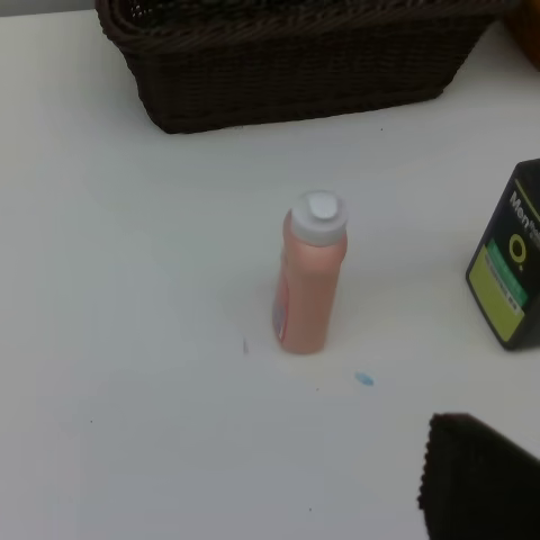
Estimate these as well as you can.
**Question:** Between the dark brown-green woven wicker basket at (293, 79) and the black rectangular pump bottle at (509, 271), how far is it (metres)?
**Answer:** 0.227 m

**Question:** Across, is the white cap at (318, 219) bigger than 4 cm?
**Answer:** no

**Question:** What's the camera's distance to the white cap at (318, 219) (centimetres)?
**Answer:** 34.2 cm

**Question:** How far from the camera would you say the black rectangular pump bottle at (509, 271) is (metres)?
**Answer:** 0.391 m

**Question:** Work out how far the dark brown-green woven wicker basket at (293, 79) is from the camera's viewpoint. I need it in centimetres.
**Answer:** 52.9 cm

